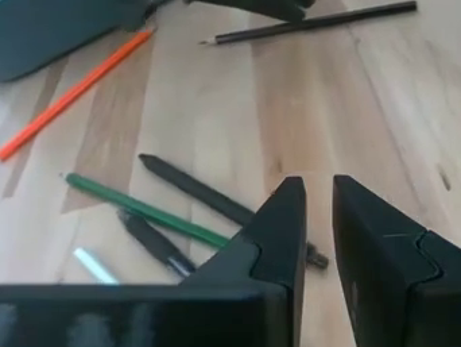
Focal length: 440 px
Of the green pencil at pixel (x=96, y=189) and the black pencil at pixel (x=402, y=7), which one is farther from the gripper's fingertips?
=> black pencil
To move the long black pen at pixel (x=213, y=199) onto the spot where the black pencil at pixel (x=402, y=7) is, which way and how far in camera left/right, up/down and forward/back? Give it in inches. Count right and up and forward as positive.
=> (5.1, 5.0, 3.3)
